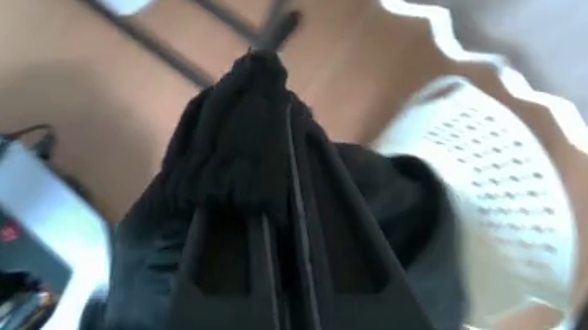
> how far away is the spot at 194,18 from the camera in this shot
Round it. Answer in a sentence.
It's roughly 124 cm from the lens.
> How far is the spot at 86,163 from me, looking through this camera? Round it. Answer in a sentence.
The camera is 117 cm from the spot at 86,163.
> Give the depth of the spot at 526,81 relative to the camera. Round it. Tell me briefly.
About 132 cm.
